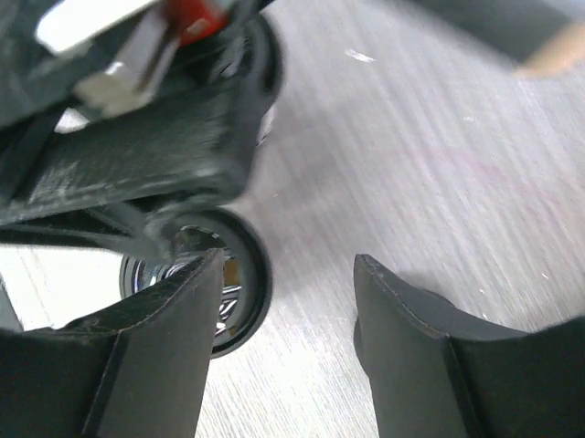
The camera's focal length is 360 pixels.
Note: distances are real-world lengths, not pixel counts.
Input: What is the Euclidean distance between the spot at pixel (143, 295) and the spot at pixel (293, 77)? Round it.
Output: Close to 27 cm.
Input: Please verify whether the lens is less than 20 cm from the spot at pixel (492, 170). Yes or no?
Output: no
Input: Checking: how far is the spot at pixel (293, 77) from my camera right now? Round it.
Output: Somewhere near 32 cm.
